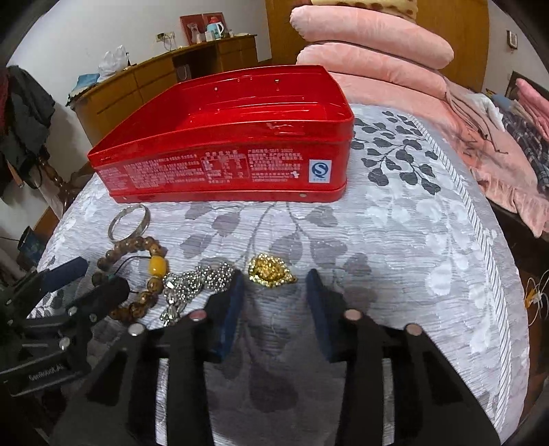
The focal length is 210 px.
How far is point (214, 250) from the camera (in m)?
0.141
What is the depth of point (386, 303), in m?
0.106
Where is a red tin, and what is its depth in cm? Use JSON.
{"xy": [220, 165], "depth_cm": 14.0}
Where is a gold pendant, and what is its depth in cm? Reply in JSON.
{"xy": [271, 271], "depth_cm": 12.4}
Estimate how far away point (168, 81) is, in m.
1.223
